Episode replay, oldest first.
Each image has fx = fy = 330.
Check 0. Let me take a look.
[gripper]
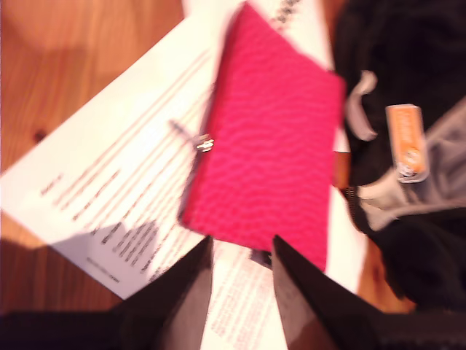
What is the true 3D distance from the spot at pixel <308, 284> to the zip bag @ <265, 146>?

About 17.6 centimeters.

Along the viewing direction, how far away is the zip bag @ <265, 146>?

About 25.9 centimeters.

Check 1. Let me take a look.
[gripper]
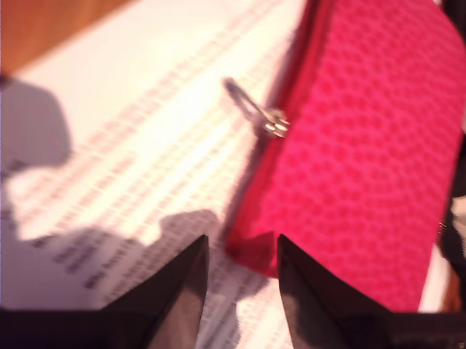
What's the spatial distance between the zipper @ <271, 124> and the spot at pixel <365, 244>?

About 7.6 centimeters.

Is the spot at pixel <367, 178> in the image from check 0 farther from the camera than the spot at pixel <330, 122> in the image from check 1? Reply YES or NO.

YES.

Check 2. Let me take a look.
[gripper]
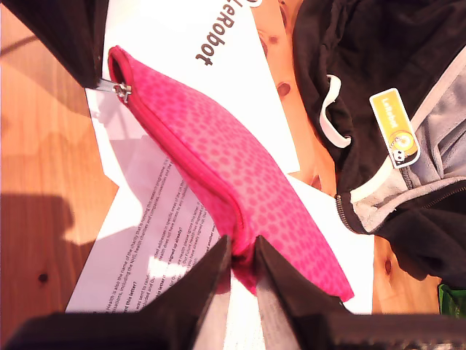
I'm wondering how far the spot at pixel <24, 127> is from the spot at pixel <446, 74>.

About 46.0 centimeters.

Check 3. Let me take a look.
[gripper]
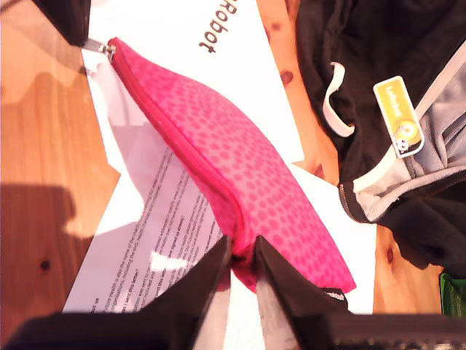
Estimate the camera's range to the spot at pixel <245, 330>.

About 29.4 centimeters.

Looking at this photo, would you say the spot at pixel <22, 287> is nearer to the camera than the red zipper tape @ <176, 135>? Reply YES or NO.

NO.

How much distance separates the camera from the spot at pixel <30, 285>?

About 23.1 centimeters.

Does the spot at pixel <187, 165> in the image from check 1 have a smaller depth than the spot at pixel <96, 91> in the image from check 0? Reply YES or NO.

YES.

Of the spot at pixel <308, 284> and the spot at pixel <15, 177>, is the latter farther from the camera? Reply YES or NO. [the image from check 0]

YES.

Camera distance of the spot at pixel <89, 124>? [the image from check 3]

About 27.6 centimeters.

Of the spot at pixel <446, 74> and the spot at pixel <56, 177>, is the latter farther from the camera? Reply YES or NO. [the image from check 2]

NO.

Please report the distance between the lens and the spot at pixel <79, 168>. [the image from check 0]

About 19.7 centimeters.

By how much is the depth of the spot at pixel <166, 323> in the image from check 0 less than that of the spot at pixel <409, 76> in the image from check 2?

36.3 centimeters.

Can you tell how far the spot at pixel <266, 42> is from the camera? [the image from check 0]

About 29.3 centimeters.

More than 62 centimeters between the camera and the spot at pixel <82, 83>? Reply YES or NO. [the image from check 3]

NO.

